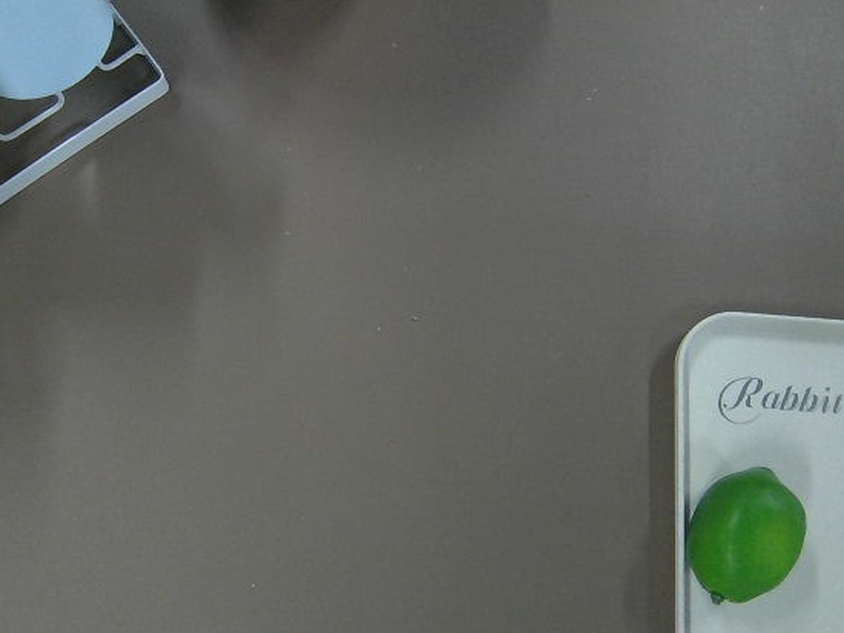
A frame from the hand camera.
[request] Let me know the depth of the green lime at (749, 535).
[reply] Roughly 13.9 in from the viewpoint.
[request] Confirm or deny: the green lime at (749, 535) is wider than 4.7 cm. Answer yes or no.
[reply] yes
